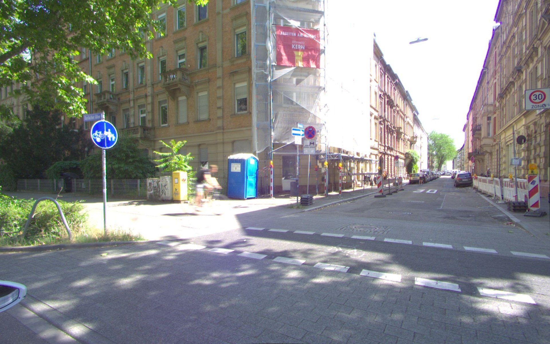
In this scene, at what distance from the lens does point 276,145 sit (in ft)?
58.0

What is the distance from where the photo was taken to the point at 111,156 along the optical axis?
16.2 metres

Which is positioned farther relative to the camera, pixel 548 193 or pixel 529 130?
pixel 529 130

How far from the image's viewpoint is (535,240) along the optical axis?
19.7 feet

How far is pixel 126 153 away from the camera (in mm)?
15866

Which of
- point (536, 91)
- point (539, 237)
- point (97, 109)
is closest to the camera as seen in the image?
point (539, 237)

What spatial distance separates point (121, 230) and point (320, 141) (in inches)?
554

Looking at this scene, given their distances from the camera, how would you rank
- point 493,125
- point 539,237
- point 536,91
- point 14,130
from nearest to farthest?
1. point 539,237
2. point 536,91
3. point 14,130
4. point 493,125

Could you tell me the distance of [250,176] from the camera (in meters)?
14.4

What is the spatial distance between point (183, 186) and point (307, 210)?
18.1 feet

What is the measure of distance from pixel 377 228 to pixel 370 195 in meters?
13.6

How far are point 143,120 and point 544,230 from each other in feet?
86.2

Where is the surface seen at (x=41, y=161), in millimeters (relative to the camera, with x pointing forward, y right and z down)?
(22556, -18711, -1218)

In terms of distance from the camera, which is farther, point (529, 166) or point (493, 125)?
point (493, 125)

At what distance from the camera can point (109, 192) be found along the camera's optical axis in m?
16.4

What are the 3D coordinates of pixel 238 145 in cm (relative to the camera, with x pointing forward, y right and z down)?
(1891, -248, -204)

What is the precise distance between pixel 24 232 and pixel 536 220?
44.4 ft

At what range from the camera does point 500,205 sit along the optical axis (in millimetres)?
12596

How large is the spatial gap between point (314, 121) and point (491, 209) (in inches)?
375

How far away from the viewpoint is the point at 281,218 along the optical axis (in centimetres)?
913

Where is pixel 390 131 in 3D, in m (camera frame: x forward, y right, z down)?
(40.00, 16.36, -6.31)

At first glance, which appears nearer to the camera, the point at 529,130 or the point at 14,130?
the point at 529,130

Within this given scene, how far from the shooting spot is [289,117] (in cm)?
1668
